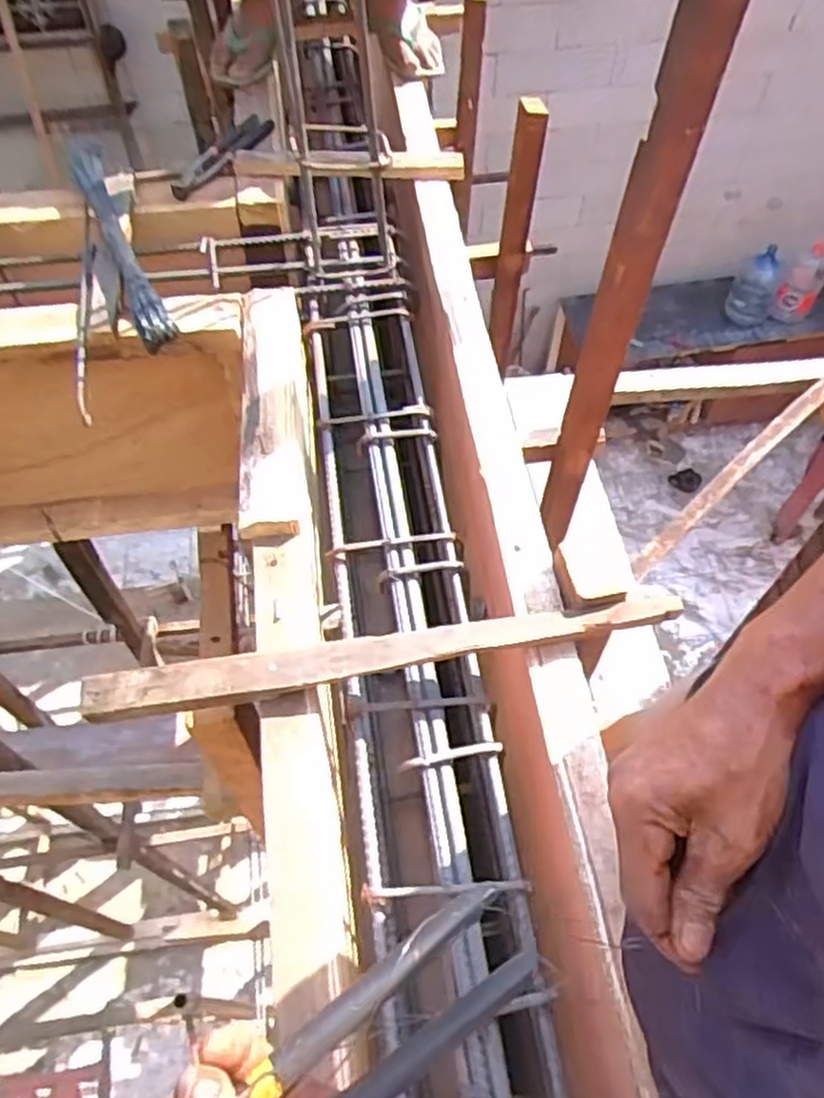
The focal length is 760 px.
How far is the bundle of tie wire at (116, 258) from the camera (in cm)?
95.2
